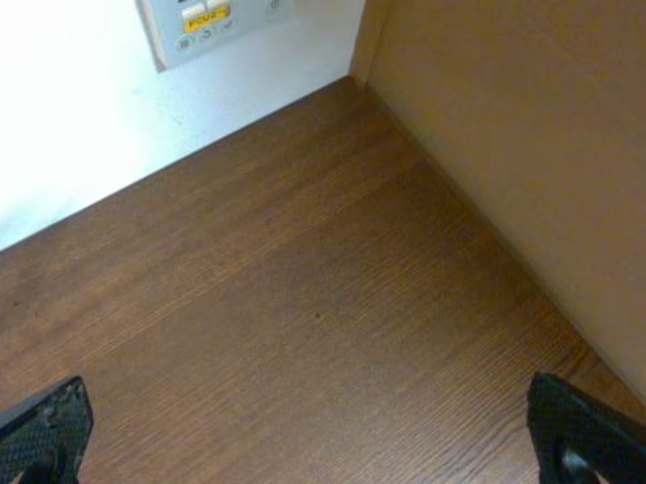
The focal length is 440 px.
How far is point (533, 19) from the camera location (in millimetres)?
353

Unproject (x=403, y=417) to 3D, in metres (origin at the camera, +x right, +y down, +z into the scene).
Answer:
(0.072, 0.159, 0.399)

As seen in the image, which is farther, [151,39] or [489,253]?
[489,253]

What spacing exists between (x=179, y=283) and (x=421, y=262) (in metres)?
0.25

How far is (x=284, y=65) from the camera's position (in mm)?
457

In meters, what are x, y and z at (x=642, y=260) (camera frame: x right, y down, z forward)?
(0.267, 0.015, 0.379)

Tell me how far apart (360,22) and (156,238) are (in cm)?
32.0

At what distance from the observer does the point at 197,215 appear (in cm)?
45.1

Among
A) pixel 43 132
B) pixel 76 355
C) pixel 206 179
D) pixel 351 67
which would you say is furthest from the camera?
pixel 351 67

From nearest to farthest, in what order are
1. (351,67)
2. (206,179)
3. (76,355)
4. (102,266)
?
(76,355), (102,266), (206,179), (351,67)

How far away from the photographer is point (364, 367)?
0.41m

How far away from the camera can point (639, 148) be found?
0.34 m

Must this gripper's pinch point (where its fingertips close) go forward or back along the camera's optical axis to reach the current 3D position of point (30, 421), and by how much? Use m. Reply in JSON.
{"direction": "back", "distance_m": 0.022}

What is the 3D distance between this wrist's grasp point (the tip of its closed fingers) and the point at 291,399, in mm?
317

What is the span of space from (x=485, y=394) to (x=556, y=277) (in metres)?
0.15

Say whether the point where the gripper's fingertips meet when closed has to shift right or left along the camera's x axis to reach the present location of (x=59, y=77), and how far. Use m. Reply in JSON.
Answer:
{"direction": "left", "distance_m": 0.188}

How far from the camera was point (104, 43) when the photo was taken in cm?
31.0

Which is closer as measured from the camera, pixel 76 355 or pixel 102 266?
pixel 76 355

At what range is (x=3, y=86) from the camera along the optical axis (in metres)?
0.29

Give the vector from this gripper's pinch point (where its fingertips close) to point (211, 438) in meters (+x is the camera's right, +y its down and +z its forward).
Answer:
(-0.091, 0.136, 0.277)

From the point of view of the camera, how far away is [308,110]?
0.52 metres

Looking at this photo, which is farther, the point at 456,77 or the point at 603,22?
the point at 456,77

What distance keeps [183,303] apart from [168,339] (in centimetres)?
3.6

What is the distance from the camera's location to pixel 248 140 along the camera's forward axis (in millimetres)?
494

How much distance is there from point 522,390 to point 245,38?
418 millimetres

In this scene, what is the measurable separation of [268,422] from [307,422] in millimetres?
34

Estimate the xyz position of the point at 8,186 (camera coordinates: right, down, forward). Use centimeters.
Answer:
(-27.0, -4.8, 35.7)
